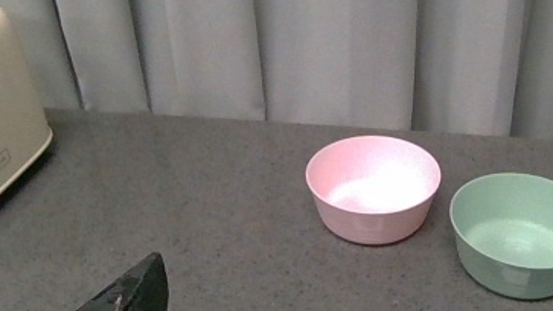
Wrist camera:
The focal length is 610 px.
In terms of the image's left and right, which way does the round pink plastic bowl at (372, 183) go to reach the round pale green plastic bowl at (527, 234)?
right

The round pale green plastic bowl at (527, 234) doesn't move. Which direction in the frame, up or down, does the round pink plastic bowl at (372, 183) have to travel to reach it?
down

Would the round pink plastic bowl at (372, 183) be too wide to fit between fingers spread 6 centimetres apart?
Yes.

